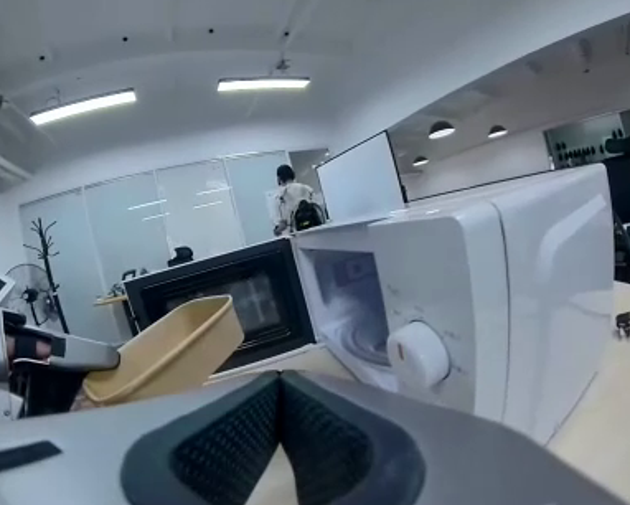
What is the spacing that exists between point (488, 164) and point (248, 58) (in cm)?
391.7

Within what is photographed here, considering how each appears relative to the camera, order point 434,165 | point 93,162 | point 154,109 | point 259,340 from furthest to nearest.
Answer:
point 434,165 > point 154,109 > point 93,162 > point 259,340

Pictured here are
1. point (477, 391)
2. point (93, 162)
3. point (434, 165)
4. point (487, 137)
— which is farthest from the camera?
point (434, 165)

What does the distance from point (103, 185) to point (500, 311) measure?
13.432ft

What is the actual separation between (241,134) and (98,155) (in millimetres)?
2192

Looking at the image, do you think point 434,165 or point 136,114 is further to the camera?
point 434,165

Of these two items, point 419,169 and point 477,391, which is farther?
point 419,169

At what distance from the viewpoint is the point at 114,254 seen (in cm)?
280.4

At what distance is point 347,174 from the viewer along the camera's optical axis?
2.778 metres

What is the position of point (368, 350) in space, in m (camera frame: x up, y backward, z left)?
(-0.147, -0.362, -0.082)

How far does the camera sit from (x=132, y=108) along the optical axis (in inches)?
109.03

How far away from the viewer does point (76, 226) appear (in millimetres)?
2532

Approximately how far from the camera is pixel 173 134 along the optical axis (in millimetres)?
3122

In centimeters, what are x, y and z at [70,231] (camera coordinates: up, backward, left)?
(27.0, -248.9, 334.1)

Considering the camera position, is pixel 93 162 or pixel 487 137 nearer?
pixel 93 162

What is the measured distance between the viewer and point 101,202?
269.8 centimetres

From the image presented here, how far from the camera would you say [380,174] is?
2406 millimetres

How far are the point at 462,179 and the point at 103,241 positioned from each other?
5.632 m

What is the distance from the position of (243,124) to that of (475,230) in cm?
423.2

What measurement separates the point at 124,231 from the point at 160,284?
133.55 inches

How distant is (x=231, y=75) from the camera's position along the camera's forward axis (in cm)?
310.0

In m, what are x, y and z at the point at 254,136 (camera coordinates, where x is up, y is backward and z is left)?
(1.884, -3.712, 0.946)

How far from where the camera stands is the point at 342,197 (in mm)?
2941
